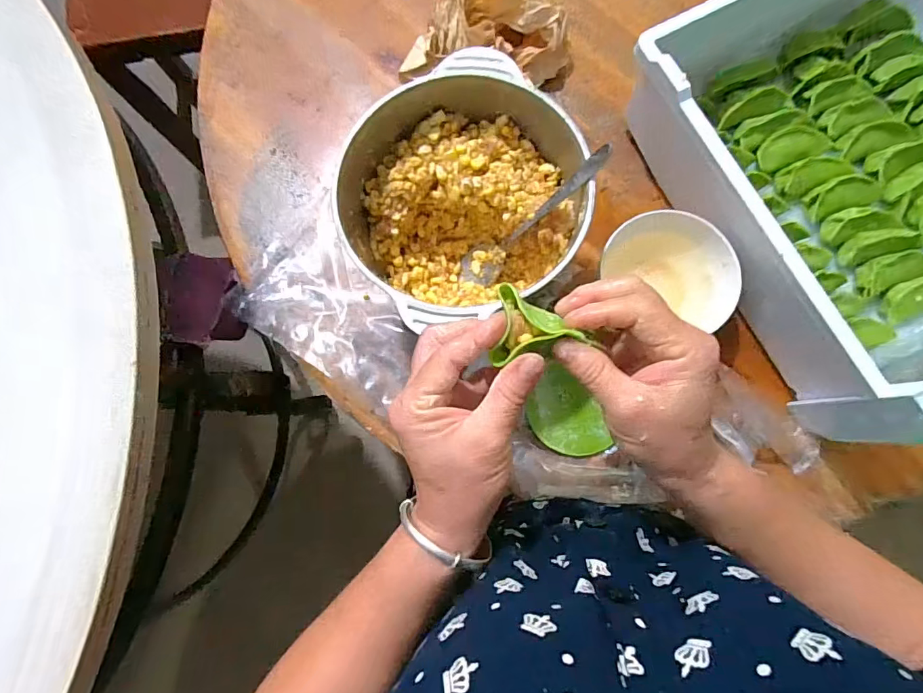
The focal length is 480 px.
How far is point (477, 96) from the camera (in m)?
0.35
